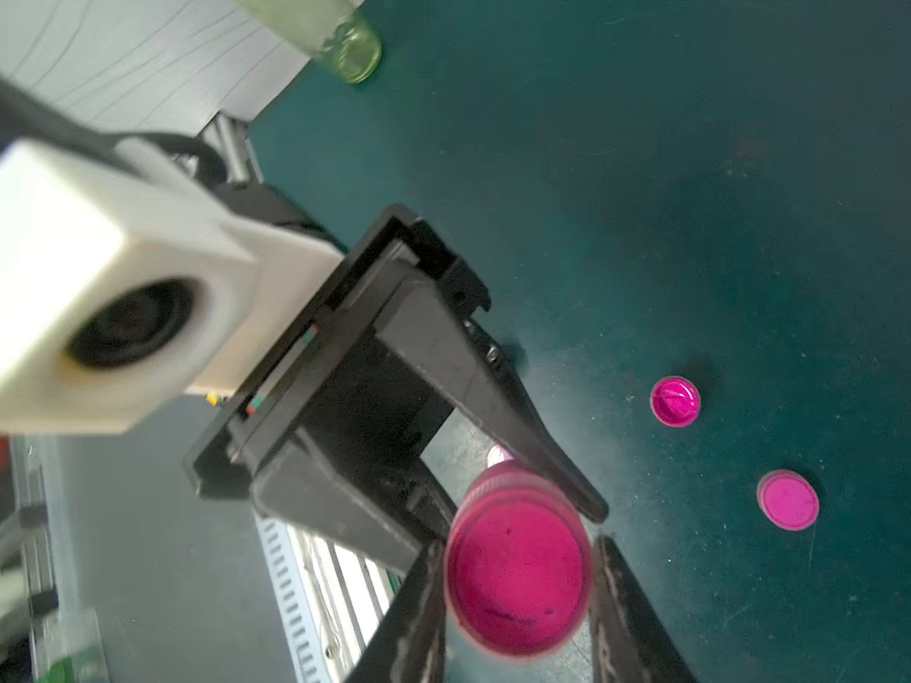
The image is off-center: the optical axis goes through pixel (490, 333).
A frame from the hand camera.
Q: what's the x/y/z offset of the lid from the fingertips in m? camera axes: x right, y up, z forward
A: (0.183, -0.057, 0.180)
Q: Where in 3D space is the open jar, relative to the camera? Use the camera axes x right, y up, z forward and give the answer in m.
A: (0.117, -0.050, 0.296)
